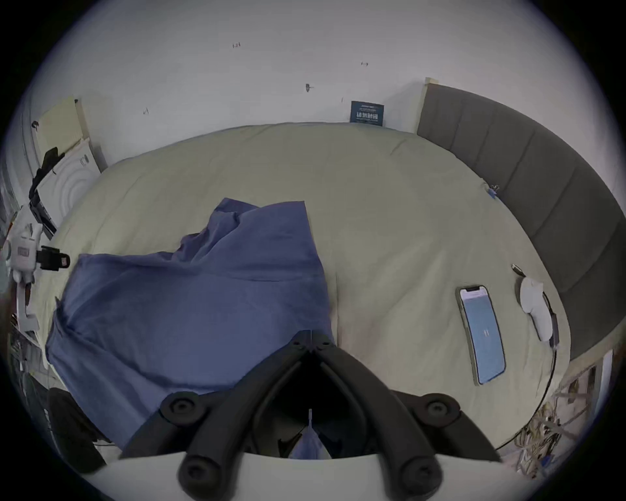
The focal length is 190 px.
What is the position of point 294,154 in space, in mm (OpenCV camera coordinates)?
(-50, -258, 453)

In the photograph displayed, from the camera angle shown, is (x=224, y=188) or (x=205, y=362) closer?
(x=205, y=362)

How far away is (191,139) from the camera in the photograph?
0.700m

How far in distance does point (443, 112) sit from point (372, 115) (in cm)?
38.3

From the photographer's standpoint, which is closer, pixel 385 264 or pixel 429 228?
pixel 385 264

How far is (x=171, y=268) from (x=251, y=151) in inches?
16.76

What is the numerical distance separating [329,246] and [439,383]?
227mm

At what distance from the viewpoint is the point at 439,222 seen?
0.287 meters

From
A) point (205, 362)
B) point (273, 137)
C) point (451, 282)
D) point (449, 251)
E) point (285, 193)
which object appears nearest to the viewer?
point (205, 362)

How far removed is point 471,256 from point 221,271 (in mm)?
382

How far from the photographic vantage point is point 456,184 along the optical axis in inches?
14.36

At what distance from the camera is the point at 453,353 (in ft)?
0.525

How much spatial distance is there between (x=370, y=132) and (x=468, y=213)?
1.738 feet

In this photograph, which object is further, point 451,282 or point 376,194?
point 376,194

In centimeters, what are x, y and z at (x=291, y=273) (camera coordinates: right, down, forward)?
(-2.4, 2.5, 20.4)

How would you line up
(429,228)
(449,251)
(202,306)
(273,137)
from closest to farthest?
(202,306), (449,251), (429,228), (273,137)

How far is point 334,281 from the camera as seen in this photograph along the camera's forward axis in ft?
0.725

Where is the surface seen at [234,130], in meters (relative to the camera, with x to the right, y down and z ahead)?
(-0.370, -0.564, 0.703)

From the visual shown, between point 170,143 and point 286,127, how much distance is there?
0.761m

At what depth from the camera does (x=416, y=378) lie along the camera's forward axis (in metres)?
0.149

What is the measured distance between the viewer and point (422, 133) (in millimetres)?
681

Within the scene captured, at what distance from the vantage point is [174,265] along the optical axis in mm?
199

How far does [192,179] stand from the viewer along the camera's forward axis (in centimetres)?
38.9
